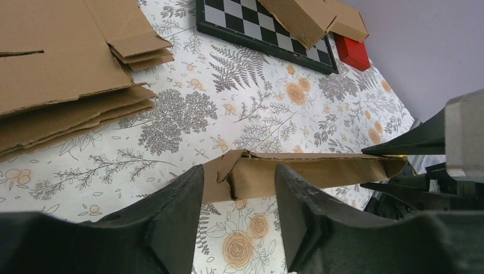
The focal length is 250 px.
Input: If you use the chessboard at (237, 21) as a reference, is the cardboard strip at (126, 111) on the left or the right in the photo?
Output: Left
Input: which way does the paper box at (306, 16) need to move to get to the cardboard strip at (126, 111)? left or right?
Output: Left
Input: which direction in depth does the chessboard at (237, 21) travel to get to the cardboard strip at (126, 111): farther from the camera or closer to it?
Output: Closer
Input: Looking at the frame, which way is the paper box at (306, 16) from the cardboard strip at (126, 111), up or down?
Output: Up
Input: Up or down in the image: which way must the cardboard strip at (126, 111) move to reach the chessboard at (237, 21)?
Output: Up
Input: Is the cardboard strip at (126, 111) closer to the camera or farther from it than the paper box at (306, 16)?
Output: Closer
